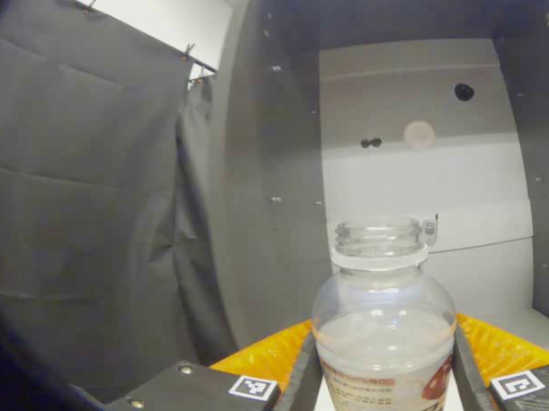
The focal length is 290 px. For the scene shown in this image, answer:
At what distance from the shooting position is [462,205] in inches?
16.16

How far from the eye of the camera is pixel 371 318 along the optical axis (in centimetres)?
10.0

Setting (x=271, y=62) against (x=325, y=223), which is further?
(x=325, y=223)

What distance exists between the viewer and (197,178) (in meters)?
1.040

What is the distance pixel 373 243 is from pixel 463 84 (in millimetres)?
503

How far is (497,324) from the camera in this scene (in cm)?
35.6

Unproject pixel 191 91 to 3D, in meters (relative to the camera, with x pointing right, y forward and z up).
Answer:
(-0.413, 1.182, 0.551)

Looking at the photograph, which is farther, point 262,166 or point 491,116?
point 491,116

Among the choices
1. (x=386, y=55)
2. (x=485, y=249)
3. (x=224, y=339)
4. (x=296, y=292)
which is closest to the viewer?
(x=296, y=292)

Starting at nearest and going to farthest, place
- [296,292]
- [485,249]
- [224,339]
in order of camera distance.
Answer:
[296,292] < [485,249] < [224,339]

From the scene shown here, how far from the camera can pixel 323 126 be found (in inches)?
19.93

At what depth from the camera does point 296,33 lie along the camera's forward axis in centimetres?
38.1

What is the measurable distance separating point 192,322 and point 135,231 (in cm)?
41.2

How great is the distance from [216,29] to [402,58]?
1.886 metres

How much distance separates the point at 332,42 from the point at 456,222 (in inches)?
17.95

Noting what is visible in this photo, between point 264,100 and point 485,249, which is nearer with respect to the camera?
point 264,100

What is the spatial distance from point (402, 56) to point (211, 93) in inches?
35.96

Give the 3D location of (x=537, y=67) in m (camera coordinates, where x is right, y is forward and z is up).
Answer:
(0.365, 0.236, 0.226)

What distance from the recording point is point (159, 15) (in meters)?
1.257

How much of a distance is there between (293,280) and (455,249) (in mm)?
292

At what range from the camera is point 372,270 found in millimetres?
104

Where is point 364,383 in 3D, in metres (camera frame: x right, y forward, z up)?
(0.027, 0.094, -0.085)

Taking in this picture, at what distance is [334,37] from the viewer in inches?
17.47
